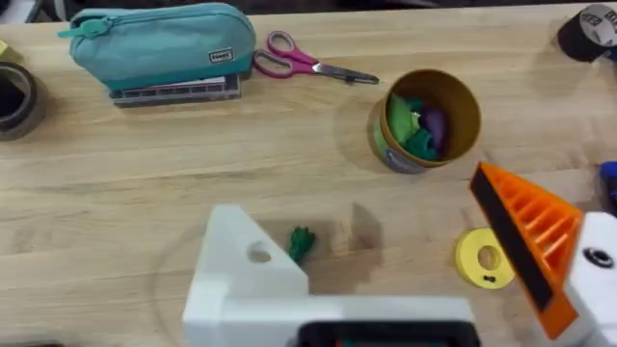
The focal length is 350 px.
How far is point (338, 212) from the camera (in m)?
0.56
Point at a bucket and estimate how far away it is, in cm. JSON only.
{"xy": [431, 86], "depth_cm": 59.1}
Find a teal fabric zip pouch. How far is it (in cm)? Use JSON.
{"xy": [161, 46], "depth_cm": 51.2}
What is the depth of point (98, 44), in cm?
49.6
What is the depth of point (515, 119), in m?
0.68
